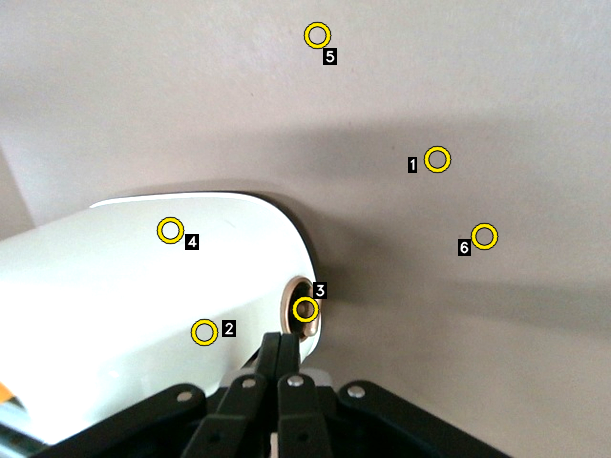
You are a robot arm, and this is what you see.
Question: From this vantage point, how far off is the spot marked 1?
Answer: The camera is separated from the spot marked 1 by 19.2 cm.

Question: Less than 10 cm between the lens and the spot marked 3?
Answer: nope

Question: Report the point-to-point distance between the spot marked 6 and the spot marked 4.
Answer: The direct distance between the spot marked 6 and the spot marked 4 works out to 16.4 cm.

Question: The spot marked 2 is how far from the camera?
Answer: Looking through the camera, the spot marked 2 is about 15.1 cm away.

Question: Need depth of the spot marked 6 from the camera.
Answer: The range from the camera to the spot marked 6 is 19.6 cm.

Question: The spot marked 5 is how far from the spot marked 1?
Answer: From the spot marked 1 to the spot marked 5 it is 9.2 cm.

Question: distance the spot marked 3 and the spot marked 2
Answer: The distance of the spot marked 3 from the spot marked 2 is about 7.7 cm.

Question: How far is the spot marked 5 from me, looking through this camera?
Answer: The spot marked 5 appears at a camera distance of 19.5 cm.

